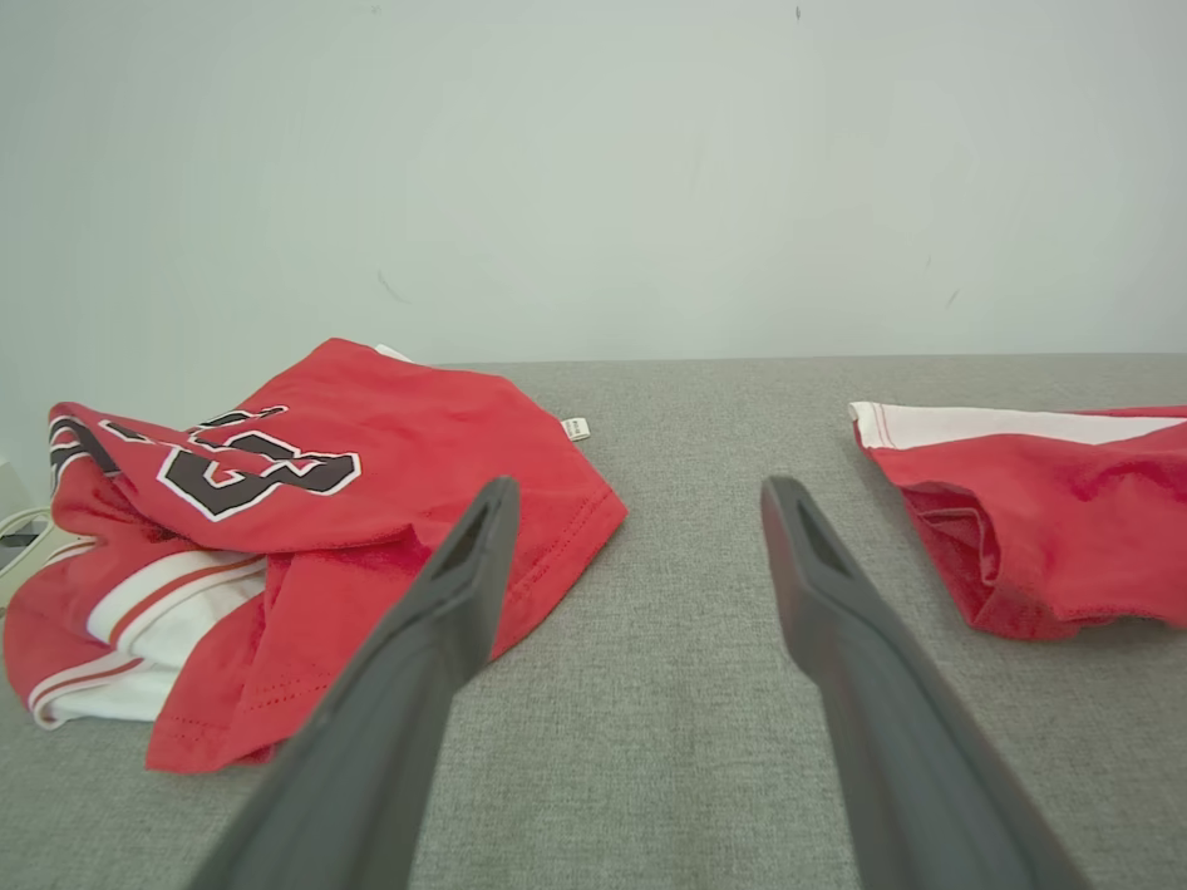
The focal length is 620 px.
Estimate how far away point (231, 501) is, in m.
0.237
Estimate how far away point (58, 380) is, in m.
0.665
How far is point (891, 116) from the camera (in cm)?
52.8
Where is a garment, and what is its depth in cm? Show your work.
Position in the image: (261, 522)
Edges: (5, 618), (599, 476)
Span in pixels = √((599 - 5)² + (618 - 476)²) = 611 px
True span ≈ 24.5 cm
Depth = focal length · true span / span in pixels = 620 · 24.5 / 611 = 24.9 cm
